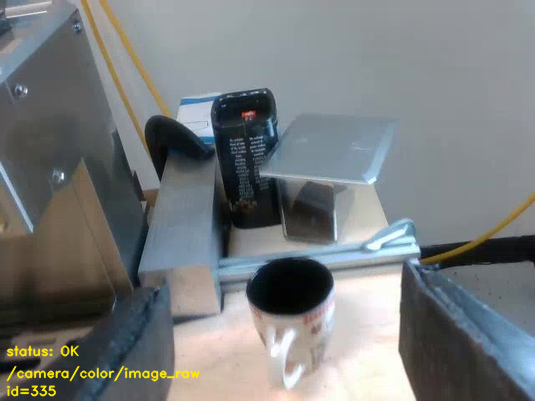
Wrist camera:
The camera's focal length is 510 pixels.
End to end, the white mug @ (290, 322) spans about 4.5 inches.
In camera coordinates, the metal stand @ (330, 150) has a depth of 24.1 inches.
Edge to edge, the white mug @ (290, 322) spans 2.9 inches.
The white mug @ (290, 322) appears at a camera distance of 17.4 inches.
